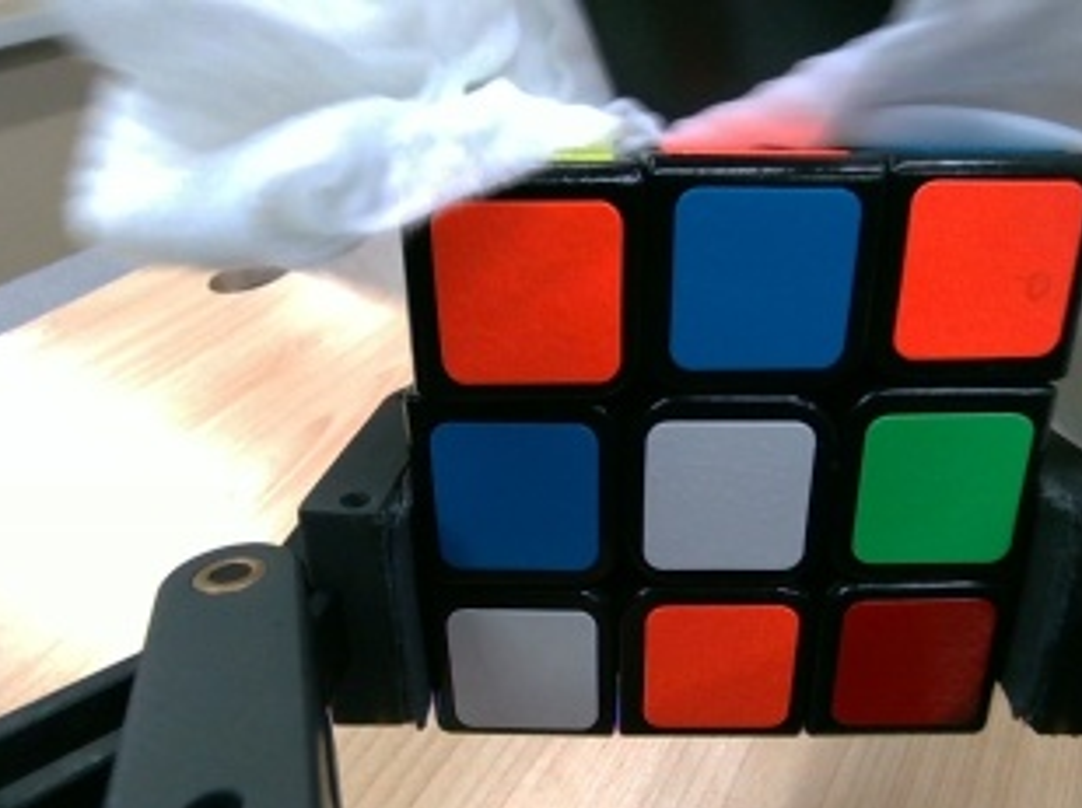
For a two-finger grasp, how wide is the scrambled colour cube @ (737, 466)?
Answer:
About 6.2 cm, judging by the image.
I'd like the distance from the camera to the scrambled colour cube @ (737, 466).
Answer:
It's 7.5 cm away.
